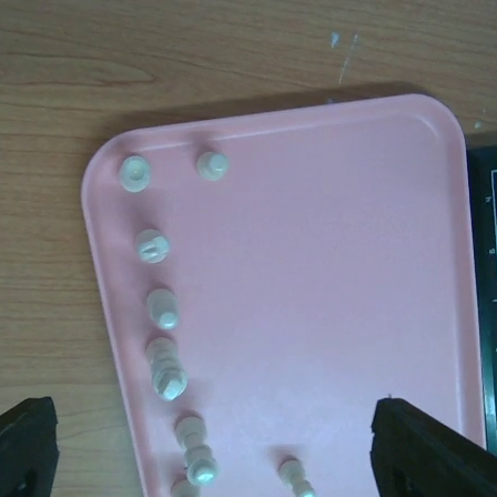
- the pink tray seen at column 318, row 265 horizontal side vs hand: right
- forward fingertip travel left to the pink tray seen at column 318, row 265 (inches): 6.4
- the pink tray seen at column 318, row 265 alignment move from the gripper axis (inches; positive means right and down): (2.4, 1.4)
